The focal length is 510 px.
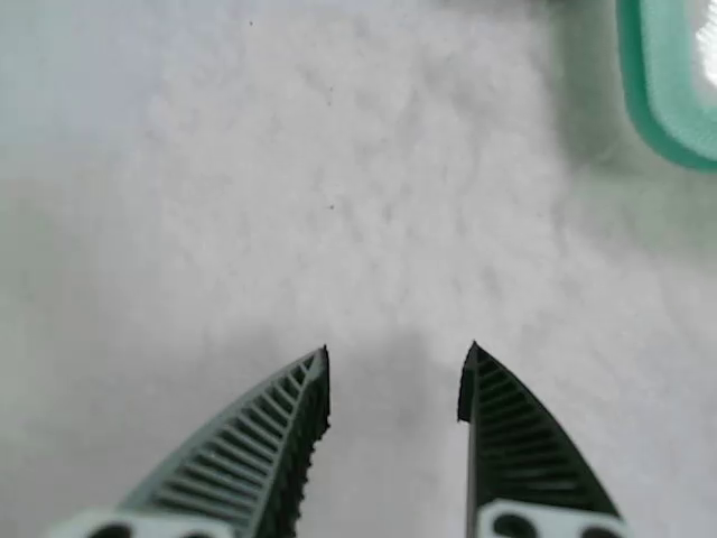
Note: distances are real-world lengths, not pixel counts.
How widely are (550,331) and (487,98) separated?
67 mm

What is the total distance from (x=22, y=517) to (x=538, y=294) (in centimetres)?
15.3

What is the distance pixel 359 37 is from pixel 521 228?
0.07 m

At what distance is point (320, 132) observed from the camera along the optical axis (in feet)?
0.48

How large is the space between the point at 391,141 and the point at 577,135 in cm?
5.1

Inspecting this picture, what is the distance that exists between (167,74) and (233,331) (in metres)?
0.08

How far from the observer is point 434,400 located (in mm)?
135

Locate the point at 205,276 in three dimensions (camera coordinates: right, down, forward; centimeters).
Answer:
(-4.0, 0.3, 14.4)

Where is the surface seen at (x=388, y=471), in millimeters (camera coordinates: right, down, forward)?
(11, 54, 134)

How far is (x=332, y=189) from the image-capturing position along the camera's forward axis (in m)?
0.14

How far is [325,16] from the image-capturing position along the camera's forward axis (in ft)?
0.49

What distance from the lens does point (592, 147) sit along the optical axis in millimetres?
140

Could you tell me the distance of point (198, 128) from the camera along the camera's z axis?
148mm

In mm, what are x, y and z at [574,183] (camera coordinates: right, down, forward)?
(62, -22, 140)

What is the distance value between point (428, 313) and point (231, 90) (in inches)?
3.37

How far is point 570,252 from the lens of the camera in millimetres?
138

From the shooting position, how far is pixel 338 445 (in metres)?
0.14

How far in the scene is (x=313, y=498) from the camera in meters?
0.14
